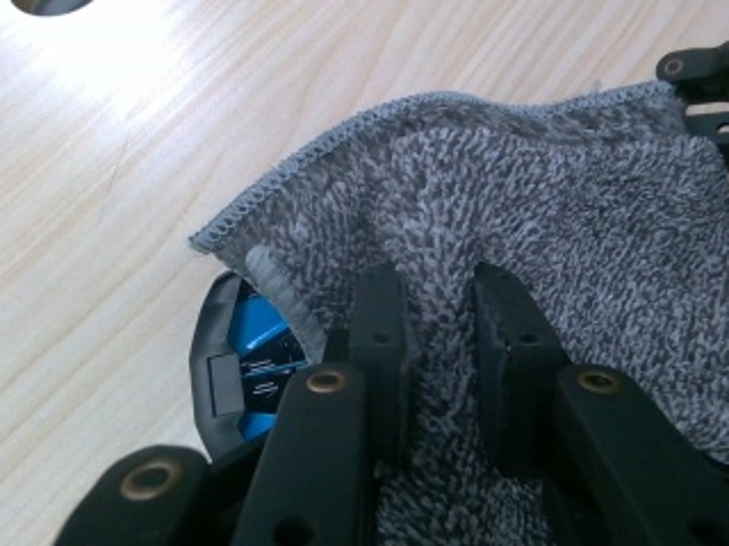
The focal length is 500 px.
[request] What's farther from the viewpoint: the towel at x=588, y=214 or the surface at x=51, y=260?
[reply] The surface at x=51, y=260, I'd say.
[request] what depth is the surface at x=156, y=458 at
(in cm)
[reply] Estimated at 6.2 centimeters.
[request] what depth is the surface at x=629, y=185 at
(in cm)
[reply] The surface at x=629, y=185 sits about 12.9 centimeters away.
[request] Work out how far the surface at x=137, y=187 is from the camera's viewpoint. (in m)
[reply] The camera is 0.207 meters from the surface at x=137, y=187.
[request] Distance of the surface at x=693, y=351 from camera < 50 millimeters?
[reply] no
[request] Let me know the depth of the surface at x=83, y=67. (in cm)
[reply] Looks like 23.1 centimeters.
